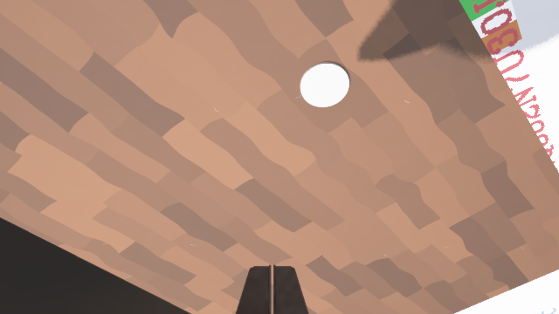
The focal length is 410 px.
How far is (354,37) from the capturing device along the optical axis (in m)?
0.20

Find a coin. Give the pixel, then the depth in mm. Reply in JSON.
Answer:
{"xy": [324, 85], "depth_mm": 209}

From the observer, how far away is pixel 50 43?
0.19m

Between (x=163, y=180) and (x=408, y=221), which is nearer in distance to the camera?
(x=163, y=180)

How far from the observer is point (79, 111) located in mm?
214

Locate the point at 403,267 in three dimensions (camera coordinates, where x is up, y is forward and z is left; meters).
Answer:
(-0.083, 0.312, -0.094)

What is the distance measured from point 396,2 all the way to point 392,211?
13.8 centimetres

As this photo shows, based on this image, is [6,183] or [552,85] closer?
[552,85]

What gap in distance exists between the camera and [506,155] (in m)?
0.25

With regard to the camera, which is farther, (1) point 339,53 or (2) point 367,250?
(2) point 367,250

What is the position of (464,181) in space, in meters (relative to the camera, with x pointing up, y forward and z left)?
(-0.016, 0.259, -0.115)

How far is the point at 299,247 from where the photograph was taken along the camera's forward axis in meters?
0.29

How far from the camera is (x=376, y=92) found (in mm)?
215

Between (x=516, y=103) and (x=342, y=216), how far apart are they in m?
0.12

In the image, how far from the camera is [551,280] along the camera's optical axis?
1.089 ft

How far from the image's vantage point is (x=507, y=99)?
0.728 ft

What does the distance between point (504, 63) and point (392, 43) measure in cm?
6.0

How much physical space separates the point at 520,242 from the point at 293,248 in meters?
0.17
